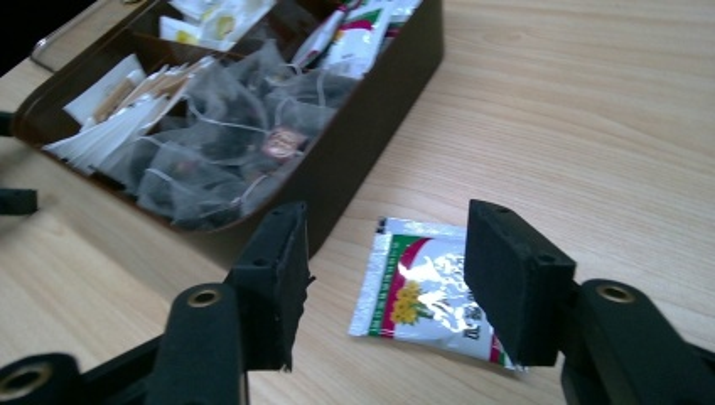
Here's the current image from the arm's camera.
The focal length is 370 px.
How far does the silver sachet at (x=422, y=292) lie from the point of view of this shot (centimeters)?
~18.4 cm

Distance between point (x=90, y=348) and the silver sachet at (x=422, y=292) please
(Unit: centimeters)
~20.4 cm

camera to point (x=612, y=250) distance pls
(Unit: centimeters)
~18.2 cm

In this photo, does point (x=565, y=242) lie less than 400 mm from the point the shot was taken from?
yes

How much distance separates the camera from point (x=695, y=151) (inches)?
~7.9 in

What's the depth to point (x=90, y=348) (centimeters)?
~22.2 cm

